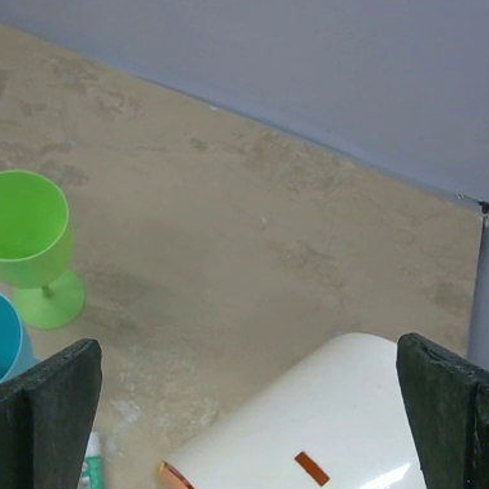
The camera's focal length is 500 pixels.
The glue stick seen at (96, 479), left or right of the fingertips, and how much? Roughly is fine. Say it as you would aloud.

left by fourteen centimetres

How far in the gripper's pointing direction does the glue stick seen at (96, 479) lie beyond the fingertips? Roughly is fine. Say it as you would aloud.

seven centimetres

